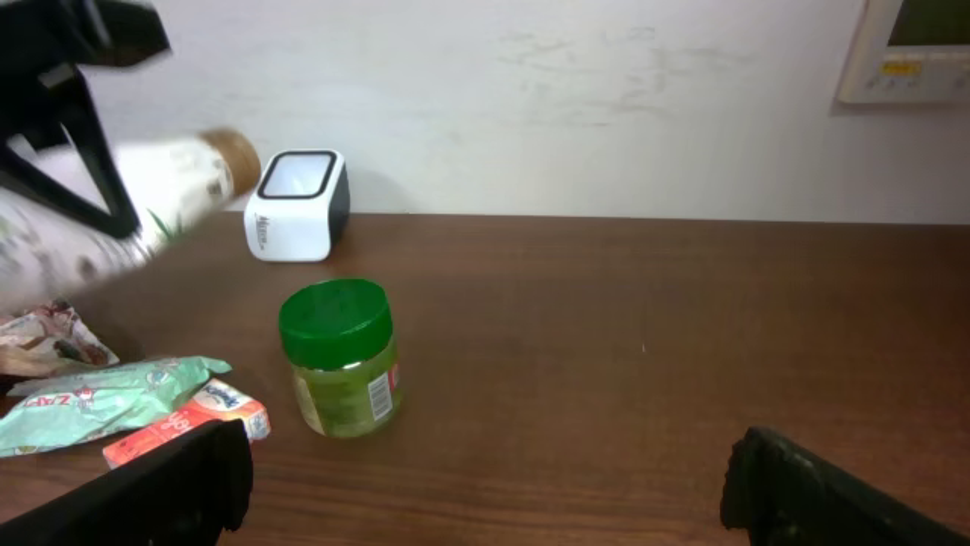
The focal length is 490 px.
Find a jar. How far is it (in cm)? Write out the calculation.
Location: (335, 316)
Opposite edges: (327, 283), (357, 434)
Apparent size = √((357 - 327)² + (434 - 283)²) = 154 px
Actual size ≈ 9.8 cm
Depth = focal length · actual size / apparent size = 490 · 9.8 / 154 = 31.2 cm
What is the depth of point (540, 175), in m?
0.60
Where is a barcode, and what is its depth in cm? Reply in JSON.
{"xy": [379, 389], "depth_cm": 30.5}
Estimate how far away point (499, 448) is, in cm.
30.8
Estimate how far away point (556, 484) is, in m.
0.28
